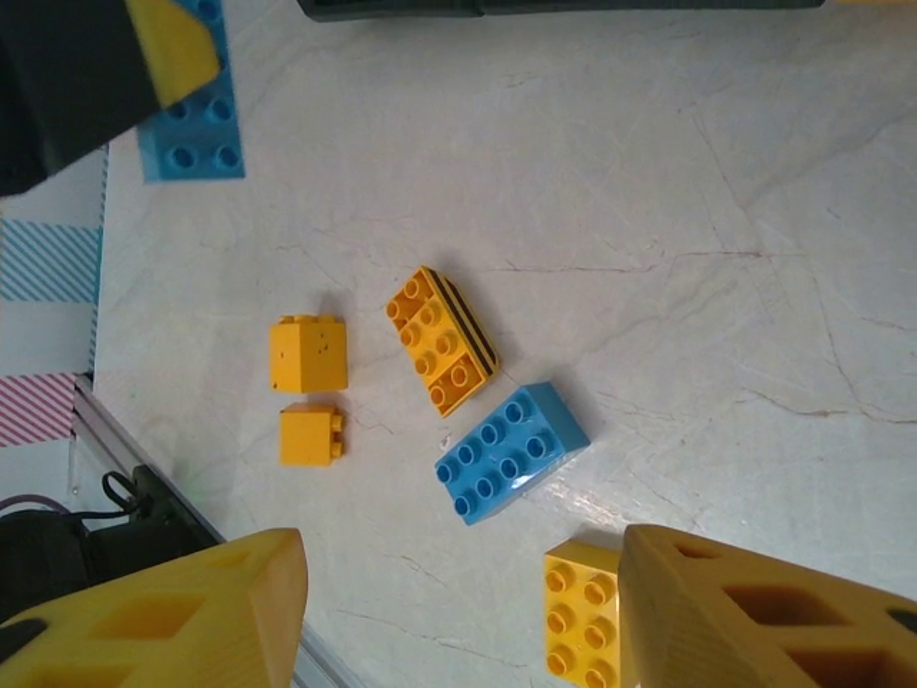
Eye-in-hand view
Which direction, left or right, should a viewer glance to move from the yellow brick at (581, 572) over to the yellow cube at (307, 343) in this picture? Left
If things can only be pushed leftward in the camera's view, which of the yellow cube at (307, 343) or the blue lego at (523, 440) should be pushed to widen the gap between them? The yellow cube
